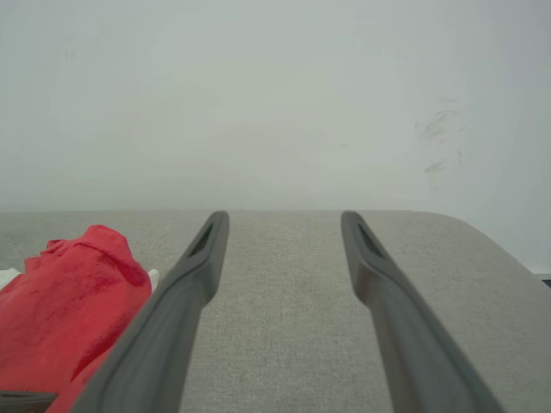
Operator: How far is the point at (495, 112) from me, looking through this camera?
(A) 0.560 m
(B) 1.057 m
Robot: A
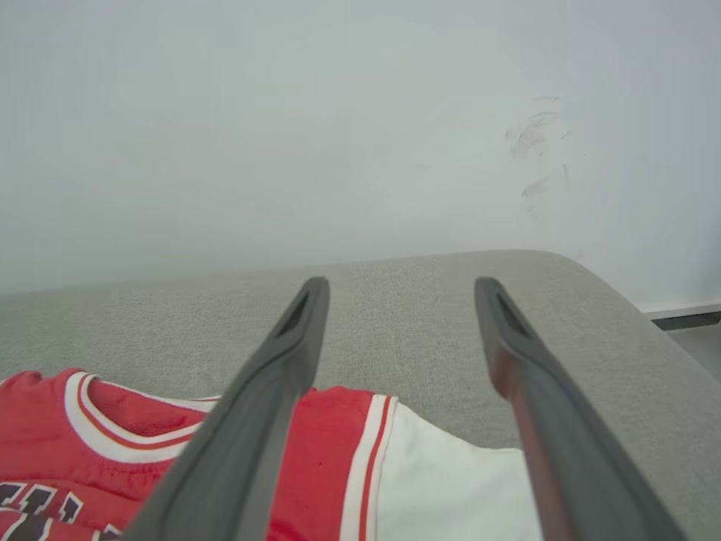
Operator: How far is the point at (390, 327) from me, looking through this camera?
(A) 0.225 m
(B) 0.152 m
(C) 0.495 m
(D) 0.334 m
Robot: D
